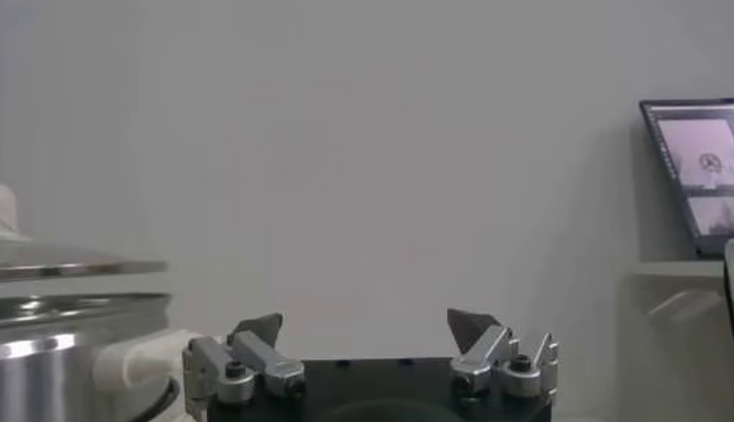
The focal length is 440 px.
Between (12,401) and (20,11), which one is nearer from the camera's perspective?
(12,401)

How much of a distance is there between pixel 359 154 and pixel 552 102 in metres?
0.316

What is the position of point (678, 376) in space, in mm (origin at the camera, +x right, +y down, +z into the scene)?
(467, 247, 653)

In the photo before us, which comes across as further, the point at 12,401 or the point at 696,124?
the point at 696,124

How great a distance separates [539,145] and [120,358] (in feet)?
2.076

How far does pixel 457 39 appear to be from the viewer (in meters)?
0.697

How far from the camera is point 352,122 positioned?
66.9 cm

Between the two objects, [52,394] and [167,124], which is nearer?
[52,394]

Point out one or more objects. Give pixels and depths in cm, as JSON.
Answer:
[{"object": "steamer", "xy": [21, 372], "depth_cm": 20.0}]

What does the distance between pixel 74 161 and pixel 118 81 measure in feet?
0.440

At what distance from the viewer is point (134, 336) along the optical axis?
0.859 ft

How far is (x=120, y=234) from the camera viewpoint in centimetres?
61.9

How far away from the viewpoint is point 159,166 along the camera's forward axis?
63.5 centimetres

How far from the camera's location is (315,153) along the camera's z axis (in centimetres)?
65.8

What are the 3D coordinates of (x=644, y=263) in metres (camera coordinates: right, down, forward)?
(0.408, 0.077, 0.647)

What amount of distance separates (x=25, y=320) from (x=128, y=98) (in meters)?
0.526

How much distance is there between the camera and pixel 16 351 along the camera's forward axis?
20.0cm

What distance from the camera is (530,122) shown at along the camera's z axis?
2.262 ft
